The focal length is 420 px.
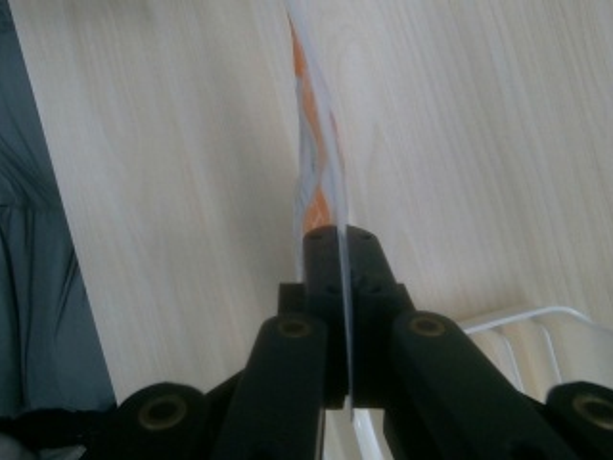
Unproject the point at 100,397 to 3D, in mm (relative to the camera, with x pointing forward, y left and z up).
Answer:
(404, 203, -165)

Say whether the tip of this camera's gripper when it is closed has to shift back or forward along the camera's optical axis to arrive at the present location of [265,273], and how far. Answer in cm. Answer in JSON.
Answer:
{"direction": "forward", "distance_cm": 21.7}

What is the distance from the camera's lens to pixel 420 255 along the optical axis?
32.7 centimetres

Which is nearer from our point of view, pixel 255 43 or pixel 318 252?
pixel 318 252

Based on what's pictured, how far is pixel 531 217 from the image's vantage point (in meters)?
0.326

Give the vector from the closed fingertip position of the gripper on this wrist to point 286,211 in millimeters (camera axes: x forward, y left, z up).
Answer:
(216, 23, 21)

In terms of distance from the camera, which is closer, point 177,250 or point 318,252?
point 318,252

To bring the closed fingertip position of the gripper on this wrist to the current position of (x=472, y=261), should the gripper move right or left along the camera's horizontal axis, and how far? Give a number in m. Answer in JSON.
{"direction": "right", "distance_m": 0.122}

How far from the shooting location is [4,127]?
386 millimetres

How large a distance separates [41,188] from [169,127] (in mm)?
178

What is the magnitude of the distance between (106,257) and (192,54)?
0.176 meters

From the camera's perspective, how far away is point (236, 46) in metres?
0.328

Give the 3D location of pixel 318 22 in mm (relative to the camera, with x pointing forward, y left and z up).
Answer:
(327, -10, 164)

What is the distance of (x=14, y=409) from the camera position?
15.05 inches

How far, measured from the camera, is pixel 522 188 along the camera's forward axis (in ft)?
1.069

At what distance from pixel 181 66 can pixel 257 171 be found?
0.104 meters

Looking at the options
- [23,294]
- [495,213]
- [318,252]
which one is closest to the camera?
[318,252]

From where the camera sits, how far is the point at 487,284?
327 millimetres

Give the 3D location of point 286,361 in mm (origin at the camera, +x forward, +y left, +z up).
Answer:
(65, 3, -20)

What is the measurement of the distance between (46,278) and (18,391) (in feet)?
0.359

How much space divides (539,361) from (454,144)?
175 mm

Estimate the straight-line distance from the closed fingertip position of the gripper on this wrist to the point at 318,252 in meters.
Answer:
0.011

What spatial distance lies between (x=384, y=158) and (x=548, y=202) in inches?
5.21

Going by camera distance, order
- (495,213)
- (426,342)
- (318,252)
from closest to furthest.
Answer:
(426,342) < (318,252) < (495,213)

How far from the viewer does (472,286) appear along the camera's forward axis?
0.327 meters

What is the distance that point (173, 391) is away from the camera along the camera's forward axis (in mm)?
60

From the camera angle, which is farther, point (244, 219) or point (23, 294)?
point (23, 294)
